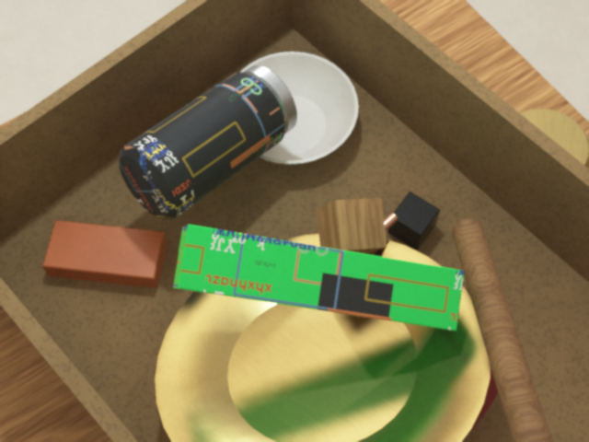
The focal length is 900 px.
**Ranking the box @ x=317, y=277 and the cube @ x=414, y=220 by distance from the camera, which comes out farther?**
The cube

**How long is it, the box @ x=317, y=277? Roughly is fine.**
206 millimetres

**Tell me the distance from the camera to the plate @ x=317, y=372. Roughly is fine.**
681 millimetres

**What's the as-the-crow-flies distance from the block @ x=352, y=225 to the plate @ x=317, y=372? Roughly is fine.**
116 millimetres

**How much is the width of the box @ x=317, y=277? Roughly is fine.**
43 millimetres

